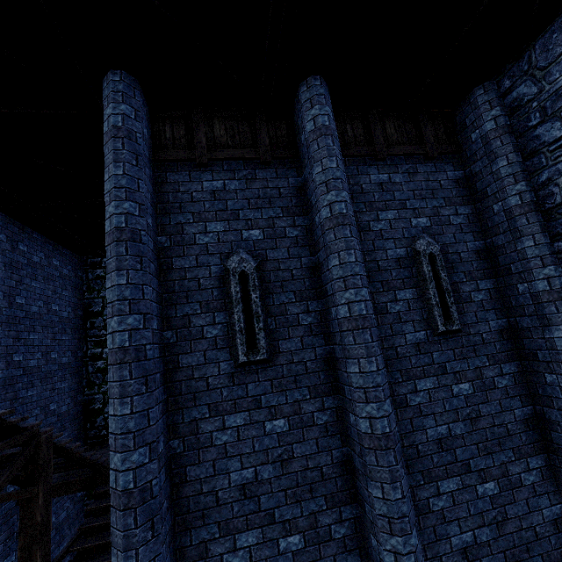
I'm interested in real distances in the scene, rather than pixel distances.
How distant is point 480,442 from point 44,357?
1083 cm

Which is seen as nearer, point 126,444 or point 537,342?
point 126,444

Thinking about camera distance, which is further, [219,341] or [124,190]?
[219,341]

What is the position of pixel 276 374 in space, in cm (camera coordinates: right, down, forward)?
(-7, 143, 430)

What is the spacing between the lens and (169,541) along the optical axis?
3.44 metres

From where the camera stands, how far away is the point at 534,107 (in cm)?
467

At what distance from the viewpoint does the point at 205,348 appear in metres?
4.22

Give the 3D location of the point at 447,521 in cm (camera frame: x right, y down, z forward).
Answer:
(250, 361, 422)

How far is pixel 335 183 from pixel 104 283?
34.2 feet

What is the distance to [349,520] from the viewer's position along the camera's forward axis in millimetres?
4023

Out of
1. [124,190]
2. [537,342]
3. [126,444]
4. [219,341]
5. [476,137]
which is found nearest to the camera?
[126,444]

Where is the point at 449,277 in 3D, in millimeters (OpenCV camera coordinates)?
(3067, -56, 5125)

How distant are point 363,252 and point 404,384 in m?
2.28

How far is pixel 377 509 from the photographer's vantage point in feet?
11.4

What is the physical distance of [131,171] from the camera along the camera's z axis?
382 cm

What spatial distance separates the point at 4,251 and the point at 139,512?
7674 mm

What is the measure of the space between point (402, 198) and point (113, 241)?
4894 mm

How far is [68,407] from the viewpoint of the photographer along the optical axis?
916 centimetres

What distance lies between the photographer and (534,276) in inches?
182

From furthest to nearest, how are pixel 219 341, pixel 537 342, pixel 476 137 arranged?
pixel 476 137
pixel 537 342
pixel 219 341

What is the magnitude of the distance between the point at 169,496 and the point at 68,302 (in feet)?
28.8

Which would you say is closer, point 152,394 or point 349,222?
point 152,394

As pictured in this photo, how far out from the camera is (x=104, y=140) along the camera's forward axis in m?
3.96
